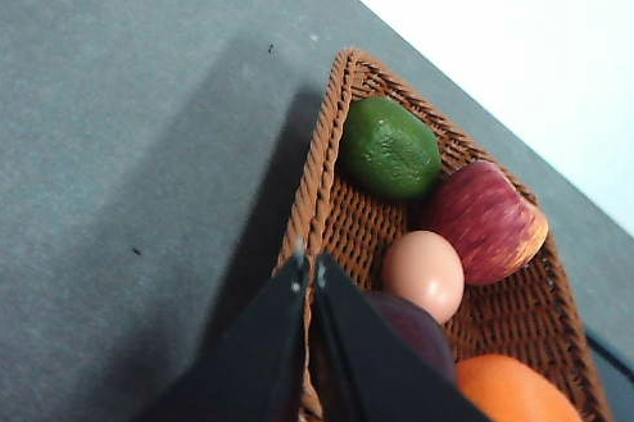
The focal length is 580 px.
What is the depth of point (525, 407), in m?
0.236
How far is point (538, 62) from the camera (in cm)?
73.8
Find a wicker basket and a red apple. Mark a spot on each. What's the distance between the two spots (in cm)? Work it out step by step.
Wicker basket: at (522, 317), depth ≈ 35.7 cm
Red apple: at (494, 227), depth ≈ 35.0 cm
Difference in the image plane ≈ 5.9 cm
Depth difference = 35.7 - 35.0 = 0.7 cm
Distance = √(difference in the image plane² + depth difference²) = √(5.9² + 0.7²) = 5.9 cm
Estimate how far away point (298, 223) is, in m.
0.229
